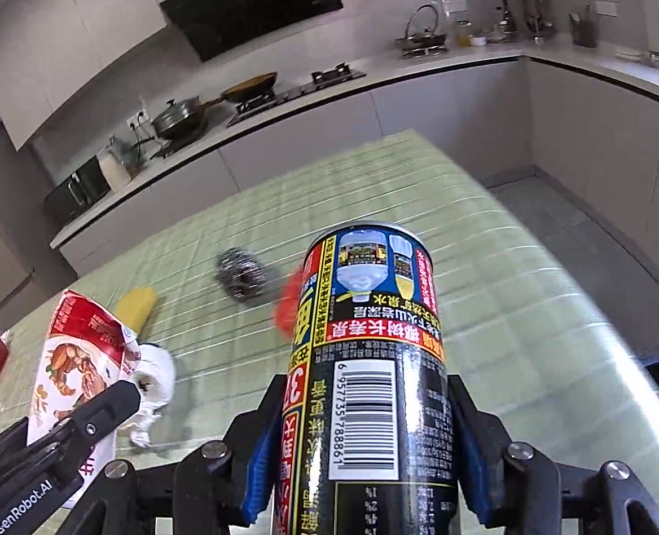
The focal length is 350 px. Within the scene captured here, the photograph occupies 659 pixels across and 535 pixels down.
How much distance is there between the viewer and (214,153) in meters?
1.554

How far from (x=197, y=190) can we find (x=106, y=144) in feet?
3.302

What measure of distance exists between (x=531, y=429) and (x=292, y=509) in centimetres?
15.8

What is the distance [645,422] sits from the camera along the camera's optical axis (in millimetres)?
122

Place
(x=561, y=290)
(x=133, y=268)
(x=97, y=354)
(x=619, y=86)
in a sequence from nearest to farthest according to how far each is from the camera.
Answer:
(x=97, y=354), (x=561, y=290), (x=133, y=268), (x=619, y=86)

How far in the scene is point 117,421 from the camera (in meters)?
0.120

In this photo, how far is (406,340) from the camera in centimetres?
8.8

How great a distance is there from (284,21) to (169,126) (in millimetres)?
857

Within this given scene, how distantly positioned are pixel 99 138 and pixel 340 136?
1.673 m

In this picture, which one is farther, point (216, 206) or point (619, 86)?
point (619, 86)

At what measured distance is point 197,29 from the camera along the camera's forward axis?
1.454 m

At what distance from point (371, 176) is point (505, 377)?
1.114 ft

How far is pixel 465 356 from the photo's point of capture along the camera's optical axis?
0.213m

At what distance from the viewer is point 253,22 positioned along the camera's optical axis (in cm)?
153.9

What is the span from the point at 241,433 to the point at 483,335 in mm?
189

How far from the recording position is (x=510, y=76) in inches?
55.23

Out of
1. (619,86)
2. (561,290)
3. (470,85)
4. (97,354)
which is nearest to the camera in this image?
(97,354)

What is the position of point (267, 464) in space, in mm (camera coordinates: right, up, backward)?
(-17, -51, -80)

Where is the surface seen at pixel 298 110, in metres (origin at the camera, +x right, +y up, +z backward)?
(-0.156, 0.736, -1.501)

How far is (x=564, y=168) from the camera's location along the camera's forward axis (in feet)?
4.721

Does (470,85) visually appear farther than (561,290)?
Yes

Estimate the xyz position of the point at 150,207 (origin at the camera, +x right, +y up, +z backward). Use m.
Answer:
(-0.966, 0.334, -1.667)
